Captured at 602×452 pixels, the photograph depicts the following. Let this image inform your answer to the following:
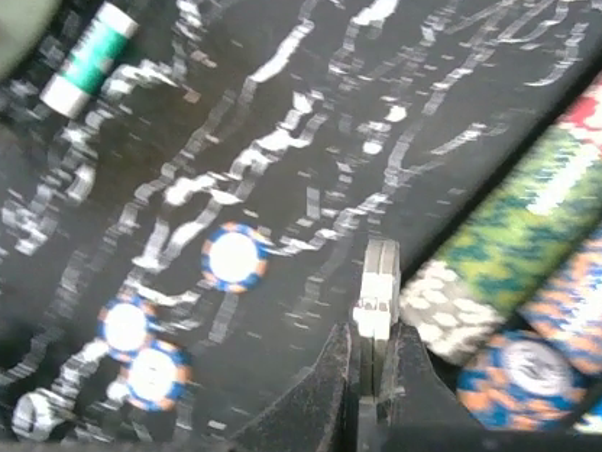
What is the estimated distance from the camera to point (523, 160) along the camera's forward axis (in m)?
0.258

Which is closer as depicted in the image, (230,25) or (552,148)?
(552,148)

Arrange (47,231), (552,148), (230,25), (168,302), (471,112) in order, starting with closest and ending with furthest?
(552,148), (471,112), (168,302), (230,25), (47,231)

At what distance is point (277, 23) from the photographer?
402 mm

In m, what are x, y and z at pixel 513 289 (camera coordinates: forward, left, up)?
(0.242, -0.085, -0.025)

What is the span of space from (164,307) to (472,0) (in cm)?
24.8

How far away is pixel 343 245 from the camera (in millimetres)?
336

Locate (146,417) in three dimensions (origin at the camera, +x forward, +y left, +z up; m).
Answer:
(0.375, 0.087, -0.111)

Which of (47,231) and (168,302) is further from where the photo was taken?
(47,231)

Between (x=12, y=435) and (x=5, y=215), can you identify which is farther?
(x=5, y=215)

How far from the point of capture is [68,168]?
0.468m

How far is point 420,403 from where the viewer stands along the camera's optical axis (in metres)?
0.089

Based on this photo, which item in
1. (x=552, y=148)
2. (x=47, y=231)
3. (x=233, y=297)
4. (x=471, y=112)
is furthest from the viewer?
(x=47, y=231)

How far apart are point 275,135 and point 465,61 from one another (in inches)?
4.65

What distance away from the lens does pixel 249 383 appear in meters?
0.344

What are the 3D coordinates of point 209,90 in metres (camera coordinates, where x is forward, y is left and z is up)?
(0.417, 0.056, 0.085)

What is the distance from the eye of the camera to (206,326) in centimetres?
37.0

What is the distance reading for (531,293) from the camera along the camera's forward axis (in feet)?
0.802

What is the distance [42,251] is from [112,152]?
8.3cm

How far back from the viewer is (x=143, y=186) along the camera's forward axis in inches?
16.72

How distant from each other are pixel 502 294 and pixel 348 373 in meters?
0.155

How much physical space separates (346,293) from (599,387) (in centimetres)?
13.9

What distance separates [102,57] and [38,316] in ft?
0.591
